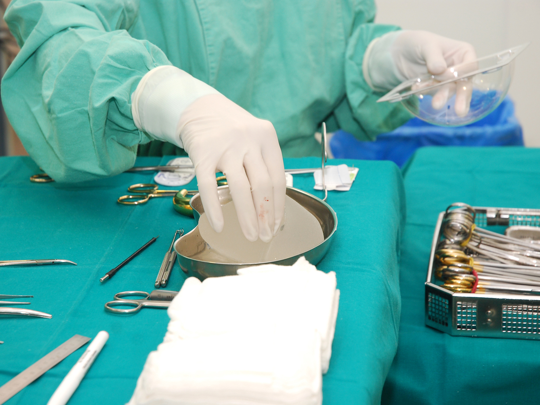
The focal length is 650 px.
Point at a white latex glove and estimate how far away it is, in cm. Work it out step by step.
Pixel: (217, 147)
Opposite edges: (149, 72), (282, 218)
Apparent size = sqrt((282 - 149)^2 + (218 - 72)^2) = 197 px
Real size: about 23.3 cm
Distance from the camera = focal length * real size / apparent size = 650 * 23.3 / 197 = 76.9 cm
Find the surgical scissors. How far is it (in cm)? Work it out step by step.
Pixel: (155, 192)
Opposite edges: (119, 197), (225, 182)
Apparent size = sqrt((225 - 119)^2 + (197 - 182)^2) = 107 px
Real size: about 16.0 cm
Distance from the camera = focal length * real size / apparent size = 650 * 16.0 / 107 = 97.2 cm
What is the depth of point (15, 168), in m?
1.08
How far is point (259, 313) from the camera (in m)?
0.61
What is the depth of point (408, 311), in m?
0.93
